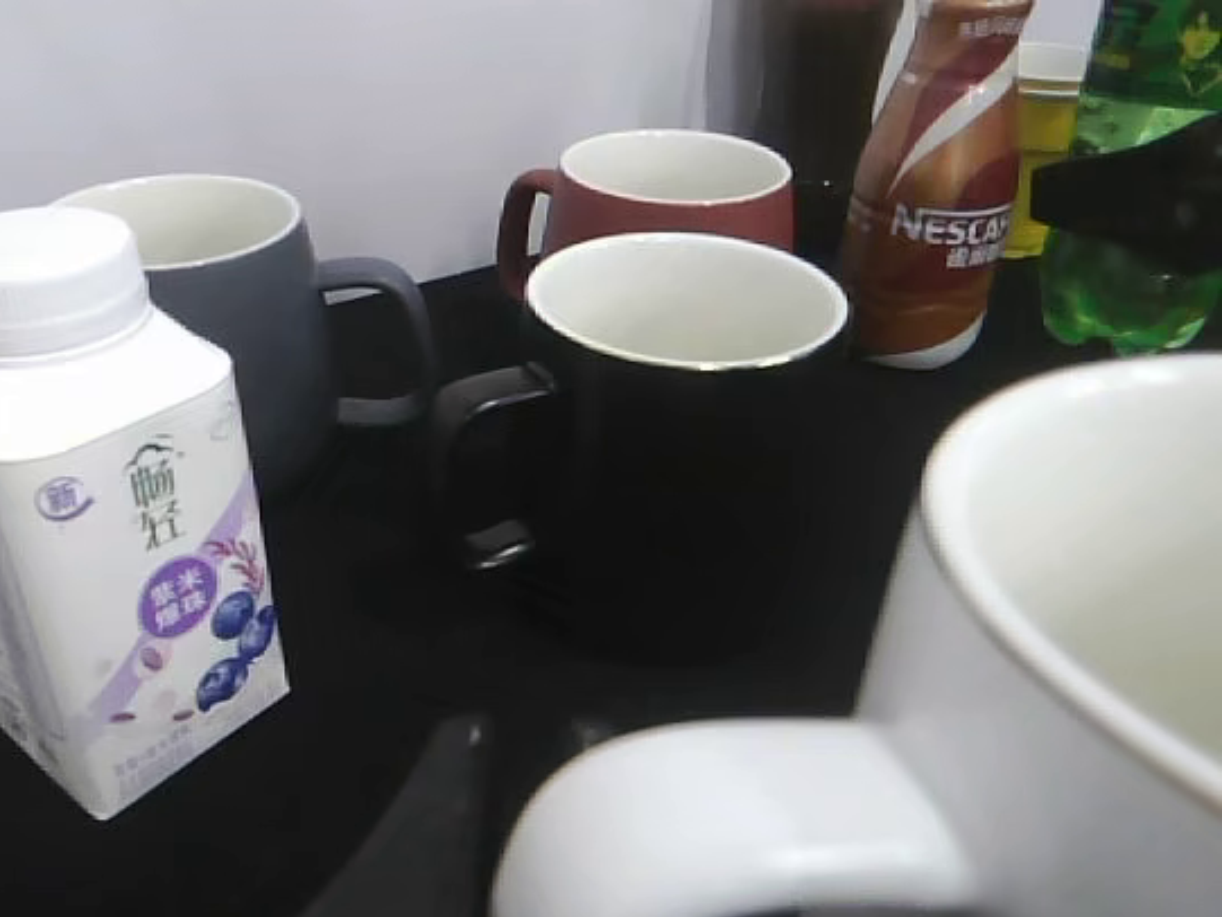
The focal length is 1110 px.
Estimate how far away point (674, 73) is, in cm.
50.8
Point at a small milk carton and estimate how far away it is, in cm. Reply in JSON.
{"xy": [93, 509], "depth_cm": 20.7}
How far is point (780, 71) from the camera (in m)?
0.491
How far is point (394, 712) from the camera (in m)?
0.265
